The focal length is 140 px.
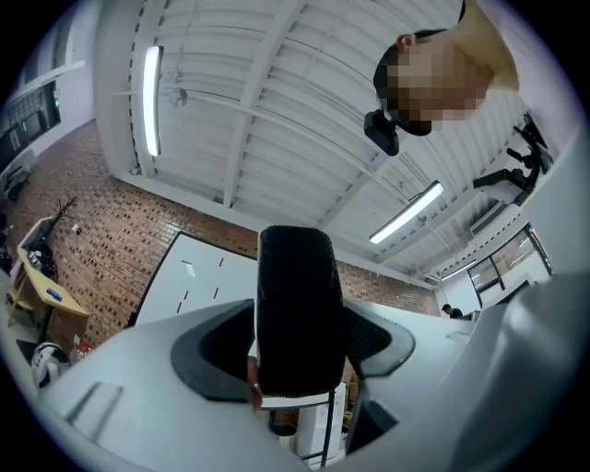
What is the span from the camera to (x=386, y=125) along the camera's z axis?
198 millimetres

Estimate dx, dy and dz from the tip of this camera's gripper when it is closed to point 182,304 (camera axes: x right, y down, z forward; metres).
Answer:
(-0.598, 0.322, 0.468)

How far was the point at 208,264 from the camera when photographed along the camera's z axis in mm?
770

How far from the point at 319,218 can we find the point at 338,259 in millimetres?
805

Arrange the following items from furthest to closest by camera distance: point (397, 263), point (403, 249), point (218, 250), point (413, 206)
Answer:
point (397, 263) > point (403, 249) > point (413, 206) > point (218, 250)

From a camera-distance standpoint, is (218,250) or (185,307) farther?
(218,250)

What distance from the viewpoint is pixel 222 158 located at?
159.8 centimetres

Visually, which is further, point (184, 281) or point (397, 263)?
point (397, 263)

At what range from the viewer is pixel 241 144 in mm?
1325

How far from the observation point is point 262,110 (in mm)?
1147

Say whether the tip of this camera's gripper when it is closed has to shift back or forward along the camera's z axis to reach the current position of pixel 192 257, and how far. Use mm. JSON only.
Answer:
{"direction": "forward", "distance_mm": 632}

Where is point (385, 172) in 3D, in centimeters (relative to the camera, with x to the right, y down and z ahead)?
(119.2, -80.1, 153.3)

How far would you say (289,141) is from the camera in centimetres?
142.3

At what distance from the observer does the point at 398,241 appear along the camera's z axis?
2.551 meters

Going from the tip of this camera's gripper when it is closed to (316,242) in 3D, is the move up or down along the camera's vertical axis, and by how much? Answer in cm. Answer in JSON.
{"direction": "up", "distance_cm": 4.7}

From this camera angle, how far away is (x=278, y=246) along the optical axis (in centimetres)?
9.7

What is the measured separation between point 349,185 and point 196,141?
2143 millimetres

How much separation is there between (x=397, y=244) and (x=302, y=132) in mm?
2833

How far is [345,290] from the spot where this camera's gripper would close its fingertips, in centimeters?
222.6

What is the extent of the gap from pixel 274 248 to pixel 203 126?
6.804 feet

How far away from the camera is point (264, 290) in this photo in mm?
86

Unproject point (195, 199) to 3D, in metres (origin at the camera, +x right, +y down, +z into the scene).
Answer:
(-1.479, -0.526, 1.817)

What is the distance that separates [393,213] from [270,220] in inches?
82.22

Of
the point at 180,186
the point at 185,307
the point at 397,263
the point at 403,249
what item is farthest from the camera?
the point at 397,263

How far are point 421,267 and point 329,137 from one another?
13.061 feet

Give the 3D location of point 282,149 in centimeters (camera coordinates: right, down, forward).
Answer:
(-13.6, -100.7, 150.4)

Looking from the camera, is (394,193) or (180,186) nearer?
(394,193)
